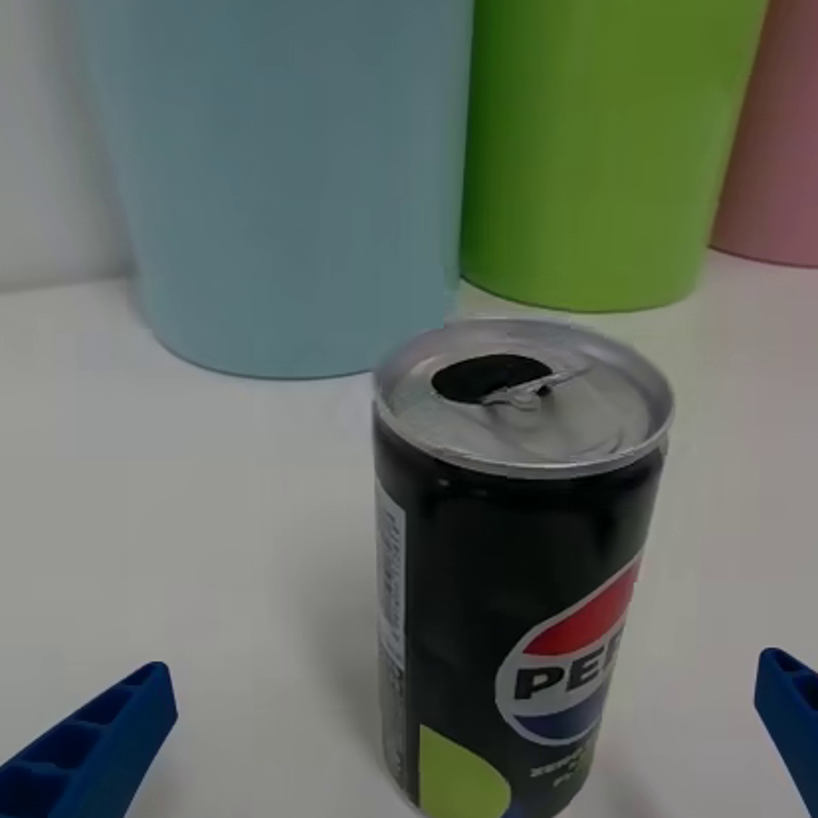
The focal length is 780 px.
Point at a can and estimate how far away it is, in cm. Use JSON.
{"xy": [515, 502], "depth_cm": 11.9}
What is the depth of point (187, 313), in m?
0.329
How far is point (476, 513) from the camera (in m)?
0.121
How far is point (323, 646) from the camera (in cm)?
21.6
